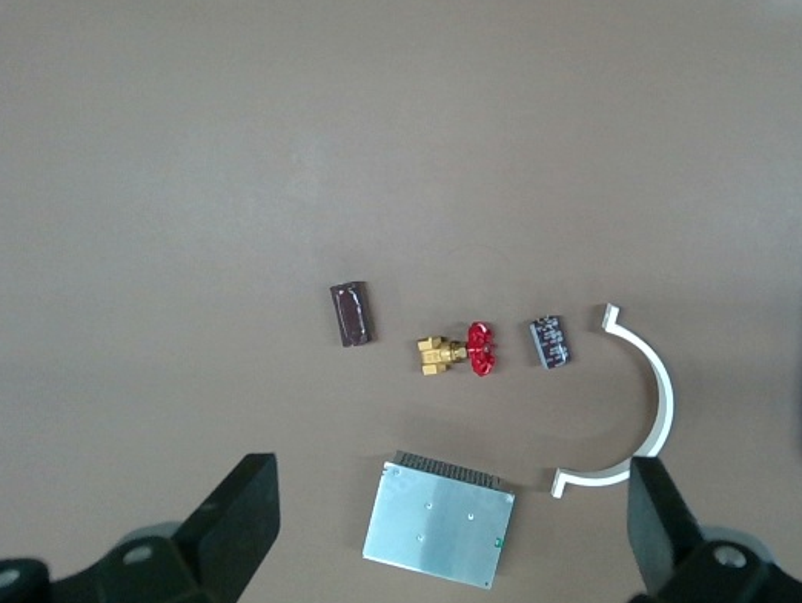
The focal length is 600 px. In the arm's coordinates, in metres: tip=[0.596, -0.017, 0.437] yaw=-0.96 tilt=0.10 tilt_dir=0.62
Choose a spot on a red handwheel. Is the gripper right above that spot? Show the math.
Red handwheel: pixel (480, 334)
Going straight down, the gripper lands at: (481, 332)
Offset right in the image ≈ -0.001 m
Offset up in the image ≈ -0.002 m
Image right, in the arm's axes = (cos(yaw), sin(yaw)) = (cos(-0.96), sin(-0.96)) = (0.574, -0.819)
Image up, in the arm's axes = (-sin(yaw), cos(yaw)) = (0.819, 0.574)
Move = offset right · image right + offset up · image up = -0.001 · (0.574, -0.819) + (-0.002) · (0.819, 0.574) = (-0.002, 0.000) m
Goal = tip + move = (0.596, -0.017) + (-0.002, 0.000) = (0.594, -0.017) m
Length of the move = √((-0.002)² + 0.000²) = 0.002 m
Lined up (within 0.02 m)? 0.002 < 0.02, so yes
